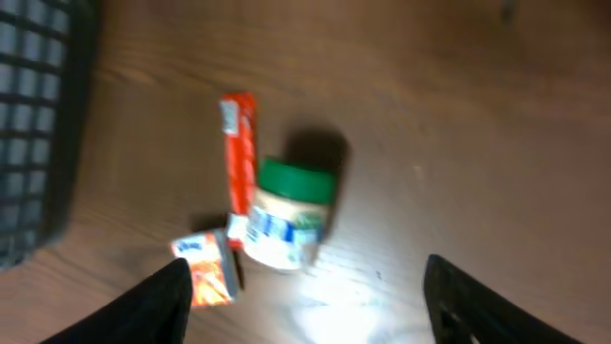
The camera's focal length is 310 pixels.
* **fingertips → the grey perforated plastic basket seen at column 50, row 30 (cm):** 38.7
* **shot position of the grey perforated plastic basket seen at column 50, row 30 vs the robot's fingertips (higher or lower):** higher
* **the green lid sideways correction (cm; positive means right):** -0.6
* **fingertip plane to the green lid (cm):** 14.3
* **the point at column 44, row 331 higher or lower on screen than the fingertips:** lower
